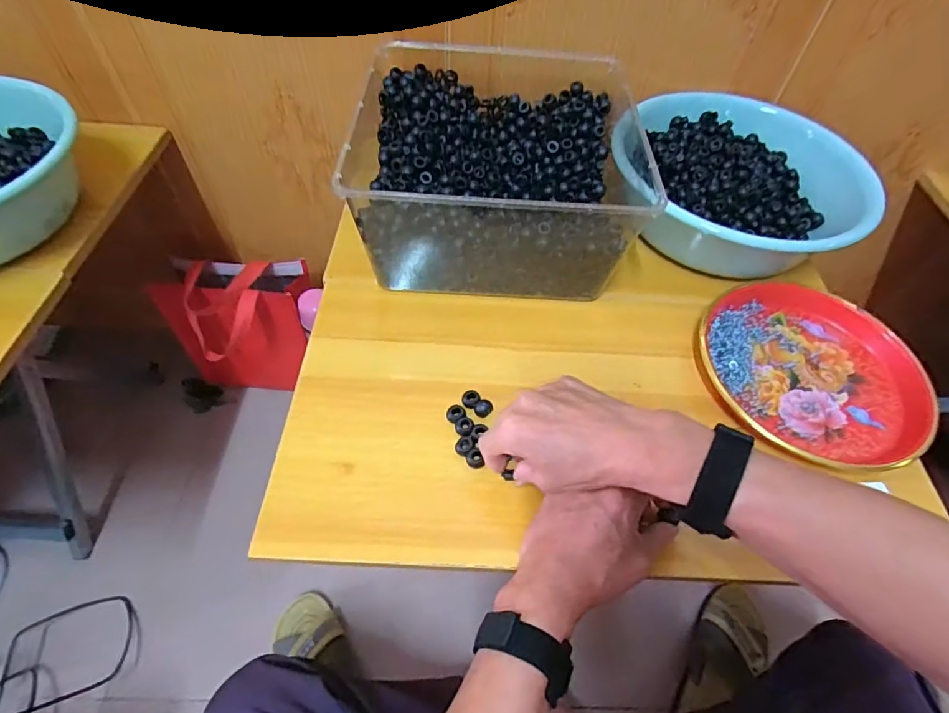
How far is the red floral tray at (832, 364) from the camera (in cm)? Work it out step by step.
Endpoints: (701, 318), (936, 435)
True span ~ 26.7 cm
Apparent span = sqrt((936 - 701)**2 + (435 - 318)**2) = 263 px
Focal length ~ 490 px
Distance = focal length * true span / apparent span = 490 * 26.7 / 263 = 49.7 cm
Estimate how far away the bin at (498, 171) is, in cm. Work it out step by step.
Endpoints: (331, 180), (660, 180)
True span ~ 38.3 cm
Apparent span = 660 - 331 = 329 px
Distance = focal length * true span / apparent span = 490 * 38.3 / 329 = 57.0 cm
